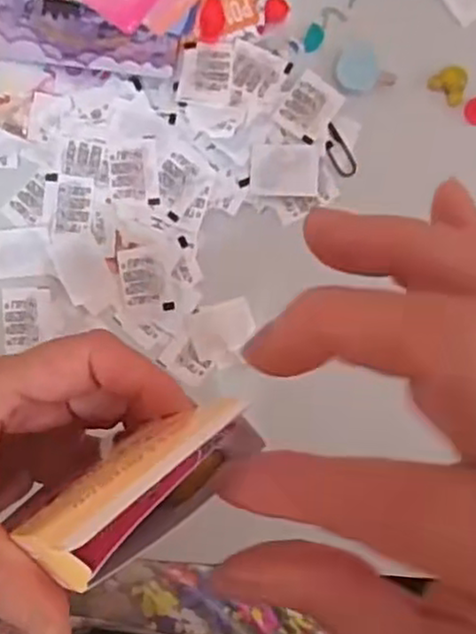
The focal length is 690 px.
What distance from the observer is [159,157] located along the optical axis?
1.111 feet

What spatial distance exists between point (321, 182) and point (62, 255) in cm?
12.9

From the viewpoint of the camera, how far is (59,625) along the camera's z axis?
180mm

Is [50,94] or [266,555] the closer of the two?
[266,555]

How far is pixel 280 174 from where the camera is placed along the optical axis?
1.137 feet

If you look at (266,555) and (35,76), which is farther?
(35,76)

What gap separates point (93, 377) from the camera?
22.2 cm

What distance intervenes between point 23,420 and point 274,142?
18.8 cm

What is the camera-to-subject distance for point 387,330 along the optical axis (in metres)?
0.150

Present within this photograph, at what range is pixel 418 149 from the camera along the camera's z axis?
0.368m

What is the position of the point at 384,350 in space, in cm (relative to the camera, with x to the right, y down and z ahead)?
(3.0, 0.8, 15.1)

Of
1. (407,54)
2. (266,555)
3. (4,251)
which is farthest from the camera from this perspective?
(407,54)

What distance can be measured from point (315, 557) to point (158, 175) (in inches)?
8.46

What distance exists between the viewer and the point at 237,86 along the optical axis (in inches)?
13.52

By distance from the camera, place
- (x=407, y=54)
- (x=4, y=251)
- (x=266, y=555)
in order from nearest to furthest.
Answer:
(x=266, y=555) < (x=4, y=251) < (x=407, y=54)

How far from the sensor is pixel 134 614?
28.0 cm

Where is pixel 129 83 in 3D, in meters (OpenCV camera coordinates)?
(-0.053, -0.108, 0.342)

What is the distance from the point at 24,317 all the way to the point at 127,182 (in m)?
0.080

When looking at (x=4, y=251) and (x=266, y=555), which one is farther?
(x=4, y=251)

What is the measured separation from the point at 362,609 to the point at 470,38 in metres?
0.300

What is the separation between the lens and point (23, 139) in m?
0.332

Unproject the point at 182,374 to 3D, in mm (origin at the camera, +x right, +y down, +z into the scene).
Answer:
(-27, 29, 333)
